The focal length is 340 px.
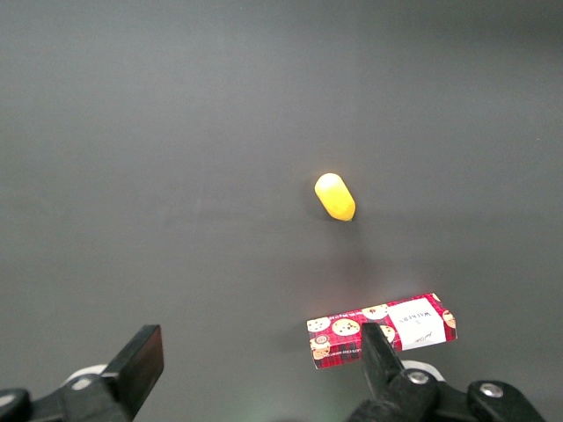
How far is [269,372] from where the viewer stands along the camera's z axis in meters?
0.65

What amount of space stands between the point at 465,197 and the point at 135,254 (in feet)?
1.92

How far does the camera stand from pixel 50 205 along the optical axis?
0.58 m

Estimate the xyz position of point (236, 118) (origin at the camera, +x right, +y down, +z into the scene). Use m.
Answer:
(-0.077, -0.157, 0.551)

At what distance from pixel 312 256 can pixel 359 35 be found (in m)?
0.36

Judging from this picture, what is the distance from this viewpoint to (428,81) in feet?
1.77

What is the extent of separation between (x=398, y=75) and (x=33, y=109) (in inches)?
23.16

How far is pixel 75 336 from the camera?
634mm

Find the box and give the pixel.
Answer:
[381, 328]

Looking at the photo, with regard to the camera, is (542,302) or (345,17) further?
(542,302)

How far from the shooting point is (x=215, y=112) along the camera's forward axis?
549 millimetres

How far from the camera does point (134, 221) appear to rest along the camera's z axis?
59.0cm

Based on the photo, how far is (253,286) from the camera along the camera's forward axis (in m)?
0.61

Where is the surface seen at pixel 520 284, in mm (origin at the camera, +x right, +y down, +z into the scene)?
(429, 125, 615)

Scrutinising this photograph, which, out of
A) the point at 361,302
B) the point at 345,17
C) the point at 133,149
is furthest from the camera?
the point at 361,302

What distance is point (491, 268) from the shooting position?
0.61 meters

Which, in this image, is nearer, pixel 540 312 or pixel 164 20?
pixel 164 20

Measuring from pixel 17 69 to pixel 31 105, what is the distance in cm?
5.7
